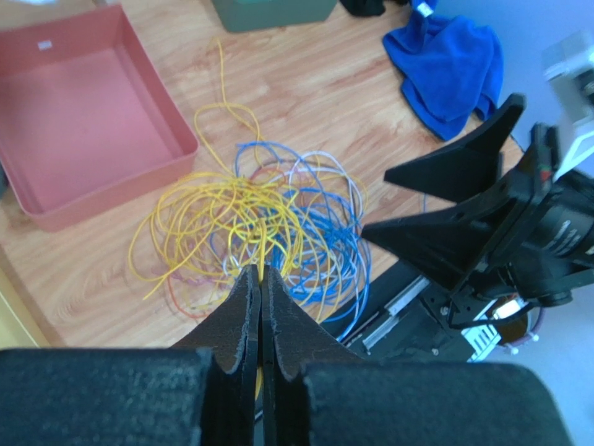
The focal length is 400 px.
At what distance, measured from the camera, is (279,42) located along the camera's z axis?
0.587 meters

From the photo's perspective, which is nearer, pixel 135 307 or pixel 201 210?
pixel 135 307

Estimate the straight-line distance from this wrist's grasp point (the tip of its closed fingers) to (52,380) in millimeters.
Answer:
119

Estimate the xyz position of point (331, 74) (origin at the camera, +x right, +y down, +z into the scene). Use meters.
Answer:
(0.051, -0.221, 0.605)

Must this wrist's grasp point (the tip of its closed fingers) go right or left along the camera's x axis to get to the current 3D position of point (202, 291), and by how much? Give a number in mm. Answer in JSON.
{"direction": "left", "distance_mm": 93}

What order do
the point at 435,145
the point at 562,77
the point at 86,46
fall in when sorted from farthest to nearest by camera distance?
1. the point at 435,145
2. the point at 86,46
3. the point at 562,77

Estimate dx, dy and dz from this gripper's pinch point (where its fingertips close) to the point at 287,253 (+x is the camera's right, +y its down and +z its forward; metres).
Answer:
(0.001, 0.016, 0.336)

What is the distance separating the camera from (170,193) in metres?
0.458

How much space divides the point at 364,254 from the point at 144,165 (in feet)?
0.967

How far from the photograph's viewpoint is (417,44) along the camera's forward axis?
2.157 ft

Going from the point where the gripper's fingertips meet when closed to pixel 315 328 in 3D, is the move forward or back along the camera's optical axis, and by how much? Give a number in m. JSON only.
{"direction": "back", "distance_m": 0.060}

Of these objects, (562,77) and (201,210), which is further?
(201,210)

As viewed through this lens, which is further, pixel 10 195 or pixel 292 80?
pixel 292 80

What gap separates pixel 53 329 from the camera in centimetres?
37.3

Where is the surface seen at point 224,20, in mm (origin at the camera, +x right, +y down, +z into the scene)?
(-100, -279, 548)

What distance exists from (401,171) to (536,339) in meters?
0.371

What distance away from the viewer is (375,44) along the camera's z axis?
658 millimetres

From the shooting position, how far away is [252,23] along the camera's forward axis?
0.558 metres

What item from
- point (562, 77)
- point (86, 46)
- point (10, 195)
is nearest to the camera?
point (562, 77)

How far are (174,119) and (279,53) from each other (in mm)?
214

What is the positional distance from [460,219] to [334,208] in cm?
27.0

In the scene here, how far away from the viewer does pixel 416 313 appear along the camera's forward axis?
529 mm

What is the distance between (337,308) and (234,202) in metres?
0.179

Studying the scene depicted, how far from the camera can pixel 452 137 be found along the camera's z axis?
645 mm

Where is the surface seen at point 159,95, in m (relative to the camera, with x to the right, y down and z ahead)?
(-0.159, -0.147, 0.455)

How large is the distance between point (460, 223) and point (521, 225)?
34 millimetres

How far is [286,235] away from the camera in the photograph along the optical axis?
0.491 metres
